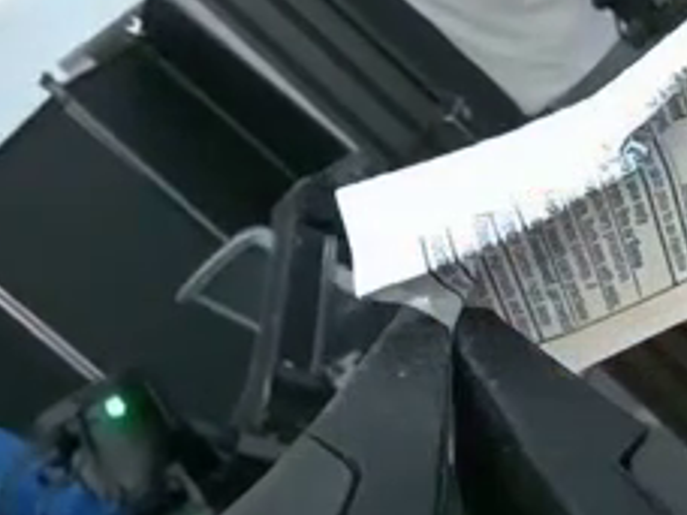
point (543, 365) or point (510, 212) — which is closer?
point (543, 365)

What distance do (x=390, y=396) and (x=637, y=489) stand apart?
0.076 ft

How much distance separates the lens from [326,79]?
16.26 inches

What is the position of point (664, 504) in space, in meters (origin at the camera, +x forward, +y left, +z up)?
(0.066, -0.021, -0.016)

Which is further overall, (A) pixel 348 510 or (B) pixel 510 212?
(B) pixel 510 212

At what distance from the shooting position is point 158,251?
2.928 metres

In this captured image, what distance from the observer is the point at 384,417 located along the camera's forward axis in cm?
7.9

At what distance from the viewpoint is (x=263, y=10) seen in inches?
16.05

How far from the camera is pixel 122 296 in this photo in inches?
112.33

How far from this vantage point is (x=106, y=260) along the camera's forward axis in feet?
9.435

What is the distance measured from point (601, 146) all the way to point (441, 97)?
12.27 inches

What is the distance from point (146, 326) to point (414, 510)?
2849mm

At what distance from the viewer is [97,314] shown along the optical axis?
2.818 m

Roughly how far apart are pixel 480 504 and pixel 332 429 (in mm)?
23

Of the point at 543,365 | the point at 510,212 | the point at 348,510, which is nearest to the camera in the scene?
the point at 348,510

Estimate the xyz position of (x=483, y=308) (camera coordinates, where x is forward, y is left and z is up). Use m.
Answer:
(0.109, -0.016, -0.006)

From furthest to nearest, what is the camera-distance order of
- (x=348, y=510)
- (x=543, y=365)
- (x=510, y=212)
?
(x=510, y=212) > (x=543, y=365) > (x=348, y=510)

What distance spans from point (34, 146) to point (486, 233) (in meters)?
2.986

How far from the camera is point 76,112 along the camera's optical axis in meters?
2.991

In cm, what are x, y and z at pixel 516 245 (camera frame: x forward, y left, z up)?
(11.1, -2.0, 0.1)

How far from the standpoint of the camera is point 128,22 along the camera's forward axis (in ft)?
10.977
